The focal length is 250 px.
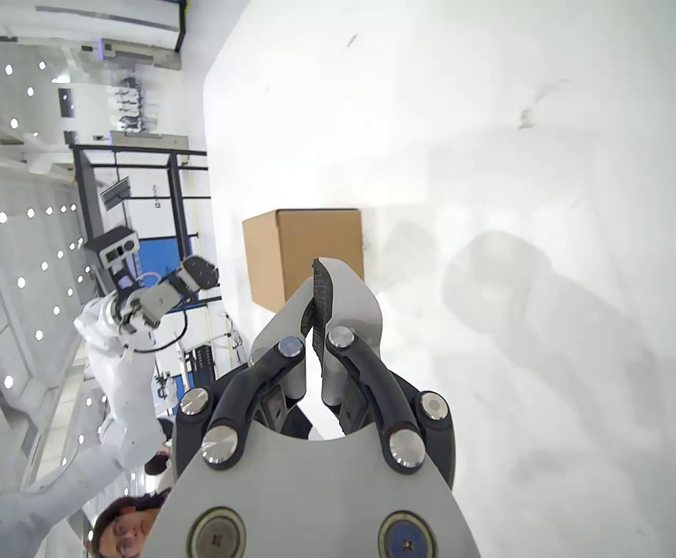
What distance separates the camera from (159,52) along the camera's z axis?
2732mm

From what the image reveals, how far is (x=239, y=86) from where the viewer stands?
41.2 centimetres

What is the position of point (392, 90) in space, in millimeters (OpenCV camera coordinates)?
(48, -125, 177)

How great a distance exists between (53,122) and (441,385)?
5.612 meters

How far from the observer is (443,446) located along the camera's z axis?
62 millimetres

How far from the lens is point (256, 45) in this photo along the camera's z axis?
1.134 feet

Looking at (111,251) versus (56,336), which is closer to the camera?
(111,251)

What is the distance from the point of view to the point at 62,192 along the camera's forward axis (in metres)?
4.145

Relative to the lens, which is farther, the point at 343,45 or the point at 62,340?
the point at 62,340

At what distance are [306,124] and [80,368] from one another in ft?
17.786

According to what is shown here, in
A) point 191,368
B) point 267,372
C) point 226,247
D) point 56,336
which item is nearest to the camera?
point 267,372

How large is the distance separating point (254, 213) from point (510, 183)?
0.378m

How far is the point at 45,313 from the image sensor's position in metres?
3.955

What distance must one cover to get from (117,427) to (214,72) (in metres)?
0.739

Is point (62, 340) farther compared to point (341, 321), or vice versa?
point (62, 340)

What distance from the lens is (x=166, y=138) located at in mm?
3010

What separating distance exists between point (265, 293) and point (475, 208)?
175mm

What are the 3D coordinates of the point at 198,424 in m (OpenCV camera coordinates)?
(-0.033, 0.041, 0.064)

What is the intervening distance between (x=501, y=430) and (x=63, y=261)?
6.258 meters

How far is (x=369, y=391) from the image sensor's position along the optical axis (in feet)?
0.225

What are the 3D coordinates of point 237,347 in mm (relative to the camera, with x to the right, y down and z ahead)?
(-922, 867, 2643)

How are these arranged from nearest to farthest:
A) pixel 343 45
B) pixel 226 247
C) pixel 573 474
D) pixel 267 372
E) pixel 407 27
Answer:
pixel 267 372 < pixel 573 474 < pixel 407 27 < pixel 343 45 < pixel 226 247

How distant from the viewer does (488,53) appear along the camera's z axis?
0.402 feet
